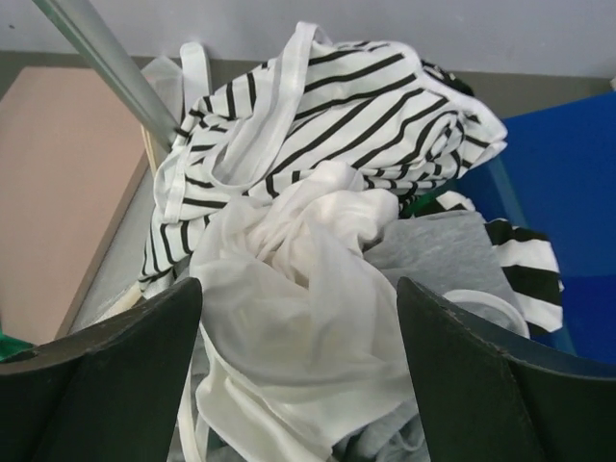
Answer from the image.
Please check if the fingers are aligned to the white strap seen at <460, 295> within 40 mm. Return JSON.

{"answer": false}

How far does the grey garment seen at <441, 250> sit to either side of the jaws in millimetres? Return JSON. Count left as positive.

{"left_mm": -70}

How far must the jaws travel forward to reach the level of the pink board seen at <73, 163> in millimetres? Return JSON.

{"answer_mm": 244}

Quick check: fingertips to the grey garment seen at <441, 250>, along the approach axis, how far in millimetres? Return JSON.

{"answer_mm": 34}

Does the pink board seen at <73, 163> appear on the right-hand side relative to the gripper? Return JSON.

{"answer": false}

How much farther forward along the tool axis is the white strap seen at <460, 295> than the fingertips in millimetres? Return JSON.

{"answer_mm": 11}

